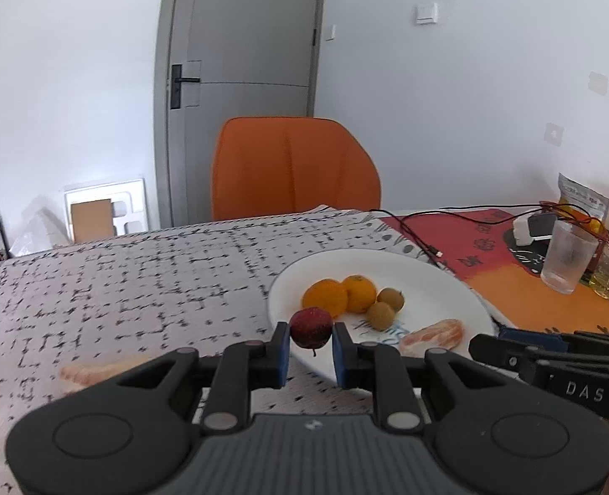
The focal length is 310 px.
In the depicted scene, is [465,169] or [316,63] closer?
[465,169]

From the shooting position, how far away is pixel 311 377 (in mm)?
227

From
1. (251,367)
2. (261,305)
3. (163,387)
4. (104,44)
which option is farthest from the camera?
(104,44)

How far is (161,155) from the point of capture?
1.414m

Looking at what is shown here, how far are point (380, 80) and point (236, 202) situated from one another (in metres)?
0.890

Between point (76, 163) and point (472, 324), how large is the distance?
1.701m

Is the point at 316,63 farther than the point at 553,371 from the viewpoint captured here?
Yes

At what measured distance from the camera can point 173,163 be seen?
57.39 inches

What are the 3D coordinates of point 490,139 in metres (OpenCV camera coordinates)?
(0.534, -0.318, 0.748)

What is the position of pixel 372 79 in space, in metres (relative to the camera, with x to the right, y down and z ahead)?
(0.285, -0.716, 1.168)

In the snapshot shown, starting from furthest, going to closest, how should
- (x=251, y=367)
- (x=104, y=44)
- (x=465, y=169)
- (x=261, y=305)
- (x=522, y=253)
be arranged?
(x=104, y=44) > (x=465, y=169) > (x=522, y=253) > (x=261, y=305) > (x=251, y=367)

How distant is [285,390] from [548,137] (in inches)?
32.51

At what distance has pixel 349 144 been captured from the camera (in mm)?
821

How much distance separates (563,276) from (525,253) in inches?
5.19

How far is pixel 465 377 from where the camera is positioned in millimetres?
77

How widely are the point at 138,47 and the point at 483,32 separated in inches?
57.13

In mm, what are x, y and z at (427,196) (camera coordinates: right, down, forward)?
(431, -182, 1033)

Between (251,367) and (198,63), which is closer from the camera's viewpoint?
(251,367)

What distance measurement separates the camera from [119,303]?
278 mm

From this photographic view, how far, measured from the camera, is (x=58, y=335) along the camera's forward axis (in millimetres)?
221

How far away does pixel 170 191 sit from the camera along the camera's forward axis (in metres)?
1.509

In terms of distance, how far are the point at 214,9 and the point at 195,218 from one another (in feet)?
3.745

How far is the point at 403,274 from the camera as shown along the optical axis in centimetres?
33.0
